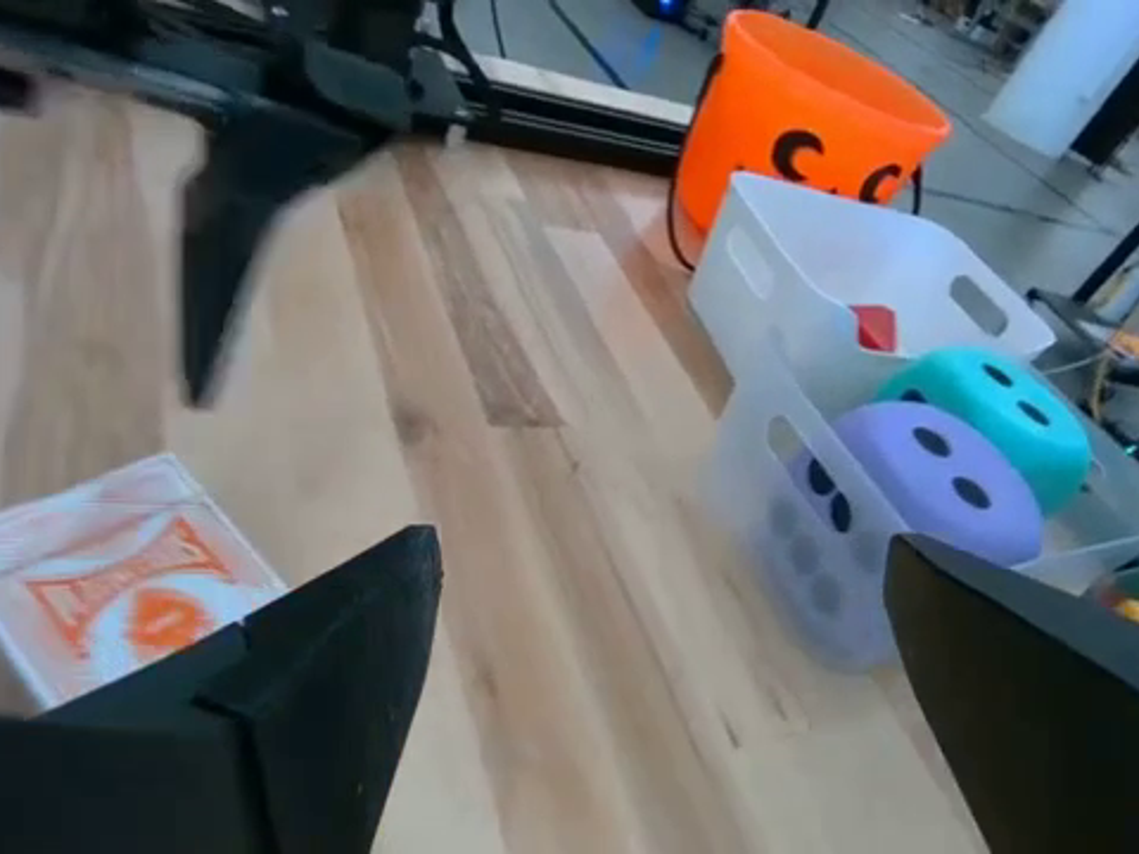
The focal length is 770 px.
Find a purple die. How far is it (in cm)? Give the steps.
Location: (924, 478)
Edges: (886, 402), (1015, 563)
Size in pixels = √((1015 − 886)² + (563 − 402)²) = 206 px
Physical size ≈ 8.0 cm
Distance from the camera = focal length × physical size / size in pixels = 770 × 8.0 / 206 = 29.9 cm
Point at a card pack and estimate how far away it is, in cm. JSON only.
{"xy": [115, 570], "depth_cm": 22.3}
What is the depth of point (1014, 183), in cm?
464.6
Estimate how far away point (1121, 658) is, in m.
0.07
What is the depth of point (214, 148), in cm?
20.6
